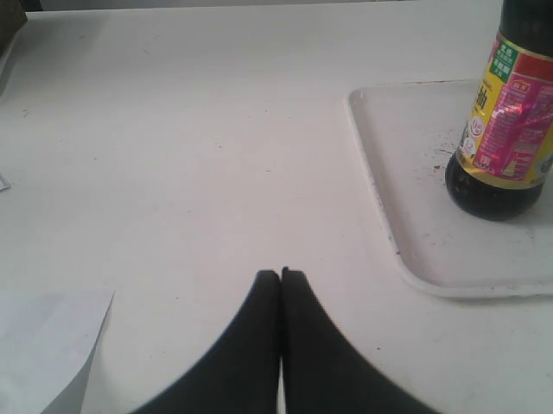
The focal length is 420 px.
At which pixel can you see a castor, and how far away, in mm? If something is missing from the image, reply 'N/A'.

N/A

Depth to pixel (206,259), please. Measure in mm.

298 mm.

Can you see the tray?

Yes.

